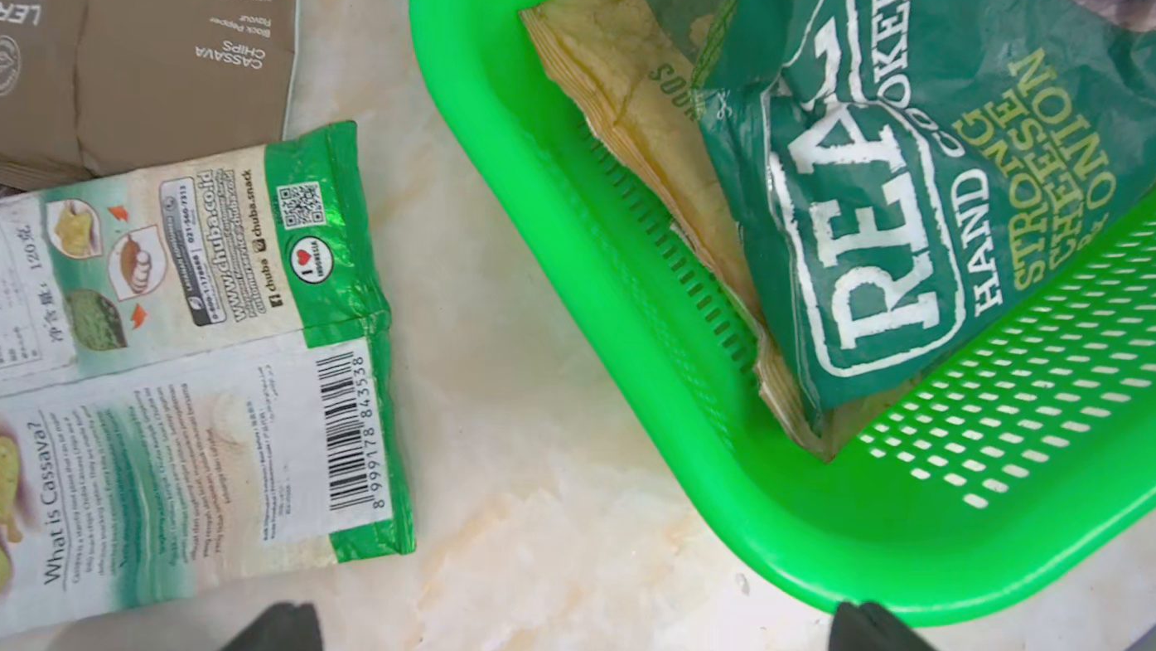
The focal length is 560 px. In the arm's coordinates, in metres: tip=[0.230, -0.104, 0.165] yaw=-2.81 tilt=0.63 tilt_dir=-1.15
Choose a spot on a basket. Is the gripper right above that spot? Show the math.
Basket: pixel (860, 533)
Going straight down, the gripper lands at: (577, 476)
Error right in the picture ≈ 0.083 m
Error up in the picture ≈ -0.002 m
Picture right, in the arm's axes = (cos(yaw), sin(yaw)) = (cos(-2.81), sin(-2.81)) = (-0.946, -0.326)
Picture up, in the arm's axes = (-sin(yaw), cos(yaw)) = (0.326, -0.946)
Move = error right × picture right + error up × picture up = 0.083 × (-0.946, -0.326) + (-0.002) × (0.326, -0.946) = (-0.079, -0.025) m
New position = tip + move = (0.230, -0.104) + (-0.079, -0.025) = (0.151, -0.129) m
Distance to move = √((-0.079)² + (-0.025)²) = 0.083 m
Lined up (within 0.02 m)? 0.083 ≥ 0.02, so no
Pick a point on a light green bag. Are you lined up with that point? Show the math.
Light green bag: pixel (85, 378)
Going straight down, the gripper lands at: (577, 476)
Error right in the picture ≈ -0.213 m
Error up in the picture ≈ 0.041 m
Picture right, in the arm's axes = (cos(yaw), sin(yaw)) = (cos(-2.81), sin(-2.81)) = (-0.946, -0.326)
Picture up, in the arm's axes = (-sin(yaw), cos(yaw)) = (0.326, -0.946)
Move = error right × picture right + error up × picture up = -0.213 × (-0.946, -0.326) + 0.041 × (0.326, -0.946) = (0.215, 0.031) m
New position = tip + move = (0.230, -0.104) + (0.215, 0.031) = (0.445, -0.073) m
Distance to move = √(0.215² + 0.031²) = 0.217 m
Lined up (within 0.02 m)? 0.217 ≥ 0.02, so no
